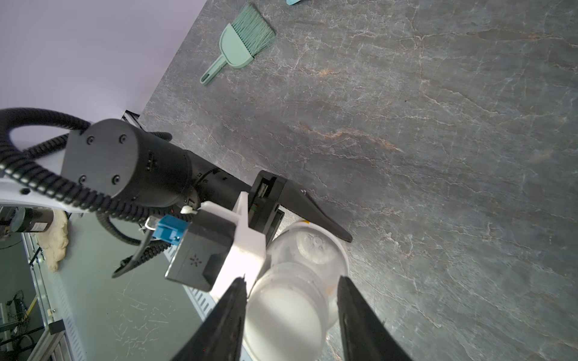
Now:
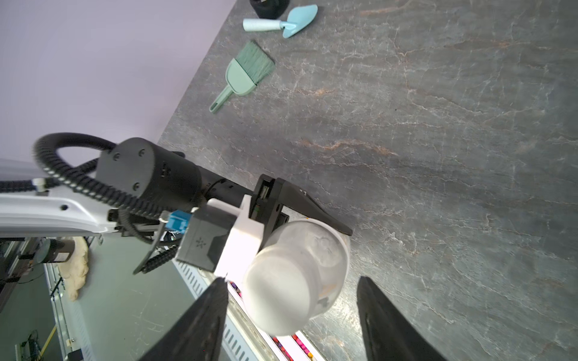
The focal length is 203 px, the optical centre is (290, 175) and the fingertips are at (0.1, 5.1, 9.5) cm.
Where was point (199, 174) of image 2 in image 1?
[189, 162]
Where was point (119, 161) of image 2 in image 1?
[94, 146]
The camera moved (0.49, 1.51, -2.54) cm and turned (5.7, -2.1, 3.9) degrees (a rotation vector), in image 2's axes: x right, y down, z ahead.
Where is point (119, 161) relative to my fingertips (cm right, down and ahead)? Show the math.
Match in image 1: (94, 146)
Lens distortion: small
With the camera's turn undone = (94, 146) rotated by (-5.7, 2.1, -3.9) degrees = (108, 180)
Parallax in y = 180 − 161 = 19 px
Pixels from centre = 180 − 175 = 5 px
Depth = (focal length × move down − pixels from centre × move ahead) ÷ parallax = (203 × 1.51 − 5 × (-2.54)) ÷ 19 = (306.53 − (-12.7)) ÷ 19 = 319.23 ÷ 19 = 16.8 cm
Right of the camera ≈ -14.2 cm
Down from the camera ≈ -1.0 cm
From the fingertips = (right, down, depth) − fingertips = (-14.2, -1.0, 16.8) − (0.1, 5.1, 9.5) = (-14.3, -6.1, 7.3) cm
Between the fingers? no
